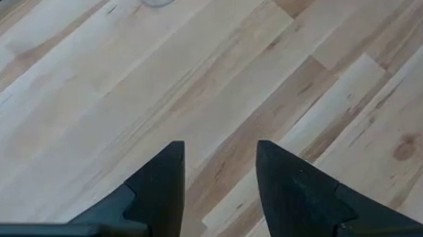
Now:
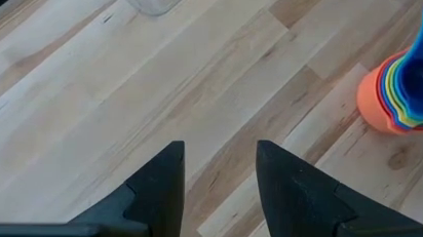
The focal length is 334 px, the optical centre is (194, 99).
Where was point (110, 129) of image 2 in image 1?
[114, 121]
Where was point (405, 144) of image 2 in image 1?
[411, 134]
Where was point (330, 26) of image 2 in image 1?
[335, 15]
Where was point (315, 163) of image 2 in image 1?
[320, 156]
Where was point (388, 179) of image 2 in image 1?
[394, 169]
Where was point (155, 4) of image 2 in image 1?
out of view
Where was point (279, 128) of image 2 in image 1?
[285, 118]
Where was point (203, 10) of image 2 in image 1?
[207, 1]
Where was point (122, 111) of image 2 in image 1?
[127, 103]
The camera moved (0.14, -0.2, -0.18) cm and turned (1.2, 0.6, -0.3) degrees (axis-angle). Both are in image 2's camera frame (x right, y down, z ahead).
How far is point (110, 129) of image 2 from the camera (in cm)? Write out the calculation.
Same point in image 1: (114, 121)
Lens distortion: small
With the camera's turn undone = (114, 121) rotated by (-1.2, -0.6, 0.3) degrees = (110, 128)
Shift in y = 128 - 129 = -1 px, too small to triangulate
Estimated depth: about 38.5 cm
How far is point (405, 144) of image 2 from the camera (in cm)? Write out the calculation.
Same point in image 1: (411, 134)
Lens distortion: small
With the camera's turn undone = (411, 134) rotated by (-1.2, -0.6, 0.3) degrees = (406, 142)
Shift in y = 142 - 144 = -2 px, too small to triangulate
Estimated depth: about 38.7 cm
